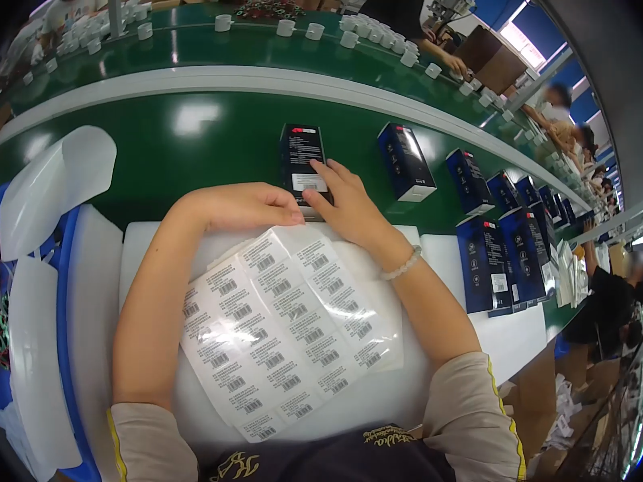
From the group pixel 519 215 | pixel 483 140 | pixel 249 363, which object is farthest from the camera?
pixel 483 140

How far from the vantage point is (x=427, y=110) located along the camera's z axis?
0.64 metres

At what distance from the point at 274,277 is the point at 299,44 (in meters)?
0.85

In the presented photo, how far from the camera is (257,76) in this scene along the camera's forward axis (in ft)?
1.55

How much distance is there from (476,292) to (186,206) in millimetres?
430

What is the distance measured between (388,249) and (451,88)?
1.07 m

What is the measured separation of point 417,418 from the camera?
0.27 m

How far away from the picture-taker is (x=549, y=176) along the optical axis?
93.2 centimetres

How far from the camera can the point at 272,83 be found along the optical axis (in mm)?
485

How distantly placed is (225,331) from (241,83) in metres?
0.52

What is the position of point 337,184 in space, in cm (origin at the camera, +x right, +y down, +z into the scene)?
(2.1, -7.6, 33.0)

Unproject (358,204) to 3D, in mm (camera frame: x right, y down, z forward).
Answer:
(47, -47, 313)

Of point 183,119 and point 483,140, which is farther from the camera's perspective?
point 183,119

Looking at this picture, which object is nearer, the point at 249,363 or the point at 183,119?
the point at 249,363

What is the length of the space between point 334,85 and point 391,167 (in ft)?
0.86

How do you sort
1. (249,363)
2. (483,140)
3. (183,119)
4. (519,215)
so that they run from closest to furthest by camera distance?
(249,363) → (519,215) → (483,140) → (183,119)

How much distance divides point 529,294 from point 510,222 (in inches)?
5.40

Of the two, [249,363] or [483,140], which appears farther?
[483,140]

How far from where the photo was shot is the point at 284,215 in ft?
0.88

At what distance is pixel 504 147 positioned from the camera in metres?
0.78

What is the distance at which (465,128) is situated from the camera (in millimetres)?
718

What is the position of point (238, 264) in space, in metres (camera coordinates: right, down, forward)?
(-0.094, 0.026, 0.268)

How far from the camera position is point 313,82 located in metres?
0.51
